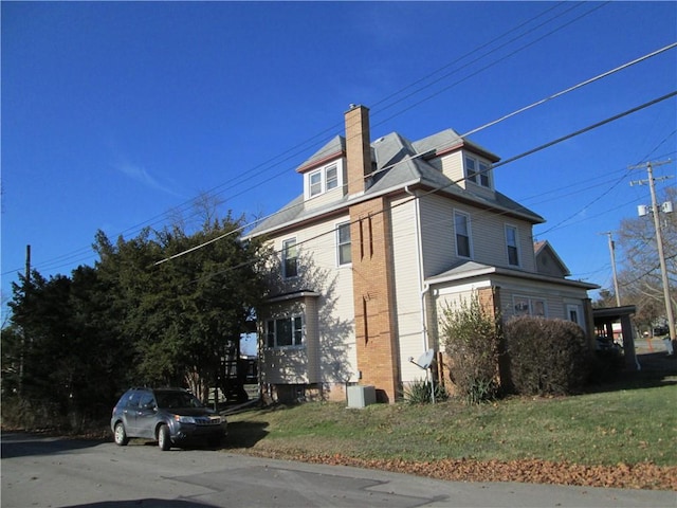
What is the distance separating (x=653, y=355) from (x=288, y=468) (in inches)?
1270

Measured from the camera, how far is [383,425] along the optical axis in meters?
15.4

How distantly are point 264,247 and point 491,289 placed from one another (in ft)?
33.7

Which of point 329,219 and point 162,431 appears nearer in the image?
point 162,431

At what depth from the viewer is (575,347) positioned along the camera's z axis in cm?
1578

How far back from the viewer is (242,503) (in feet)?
27.5

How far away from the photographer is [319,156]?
2355 cm

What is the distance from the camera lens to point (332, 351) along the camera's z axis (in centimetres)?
2144

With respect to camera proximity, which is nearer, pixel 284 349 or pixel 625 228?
pixel 284 349

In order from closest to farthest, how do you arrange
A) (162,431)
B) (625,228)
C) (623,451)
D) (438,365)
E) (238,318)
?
(623,451) < (162,431) < (438,365) < (238,318) < (625,228)

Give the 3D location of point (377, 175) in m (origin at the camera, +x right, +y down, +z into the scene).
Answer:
(1.50, -3.05, 21.83)

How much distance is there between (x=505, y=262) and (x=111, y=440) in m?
16.3

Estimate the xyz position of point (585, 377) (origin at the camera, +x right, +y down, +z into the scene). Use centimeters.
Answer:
(730, 364, 1664)

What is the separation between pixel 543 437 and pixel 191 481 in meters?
7.07

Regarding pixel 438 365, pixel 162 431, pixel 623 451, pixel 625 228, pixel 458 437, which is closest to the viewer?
pixel 623 451

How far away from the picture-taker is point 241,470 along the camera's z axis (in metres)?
11.5

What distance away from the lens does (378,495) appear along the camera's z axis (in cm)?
860

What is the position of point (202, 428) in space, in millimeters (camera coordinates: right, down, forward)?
(-3731, 4776, 15461)

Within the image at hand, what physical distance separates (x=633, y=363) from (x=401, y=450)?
15836mm

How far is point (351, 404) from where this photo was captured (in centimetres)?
1850

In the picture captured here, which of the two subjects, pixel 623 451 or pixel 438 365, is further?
pixel 438 365

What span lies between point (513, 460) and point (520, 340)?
230 inches

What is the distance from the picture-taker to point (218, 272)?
67.0 ft
